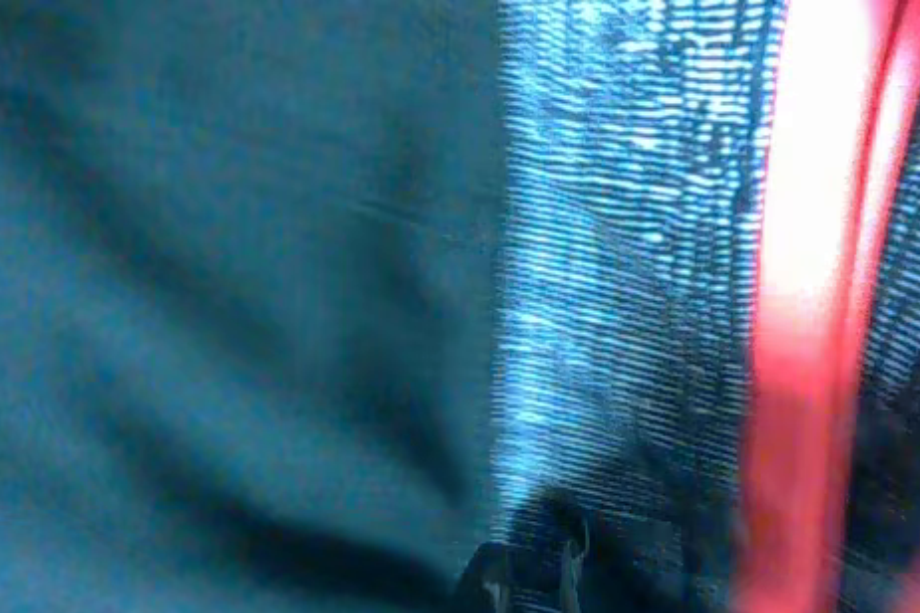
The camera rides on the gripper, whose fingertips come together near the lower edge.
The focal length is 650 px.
By how much should the gripper move forward to bring its tips level with the black fabric seen at (190,307)? Use a full sentence.
Answer: The approach depth from the fingertips to the black fabric seen at (190,307) is about 48 mm.
Does the hand have to go higher or lower in its camera image to point at the black fabric seen at (190,307)? Use a full sentence.
Answer: In the wrist camera frame, the gripper points at the black fabric seen at (190,307) by going up.
Should the jaws be shifted right to match up with the black fabric seen at (190,307)?
Answer: No.
